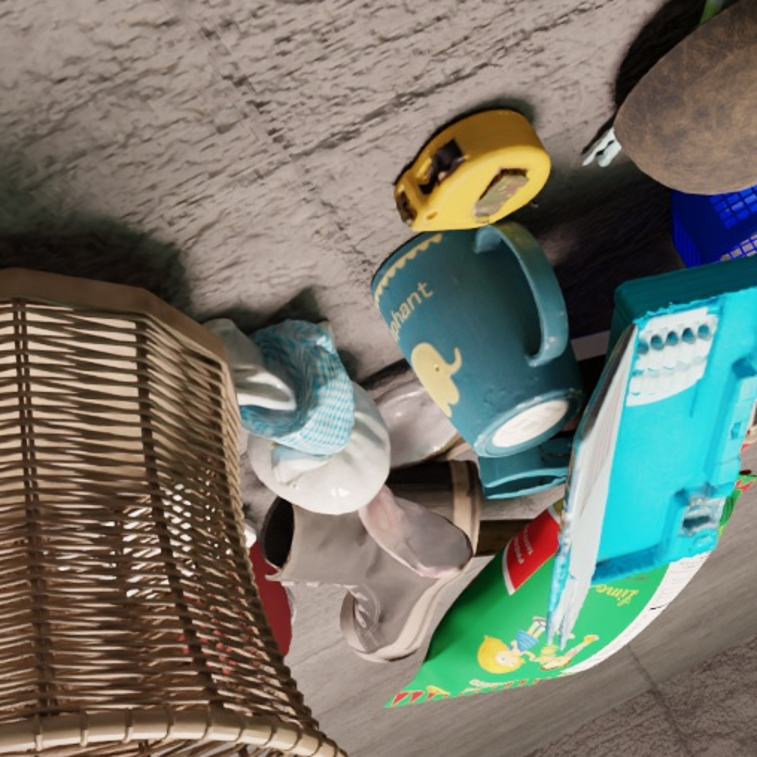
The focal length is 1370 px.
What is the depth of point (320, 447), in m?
0.672
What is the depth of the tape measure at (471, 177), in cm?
62.4
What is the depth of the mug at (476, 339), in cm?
68.7
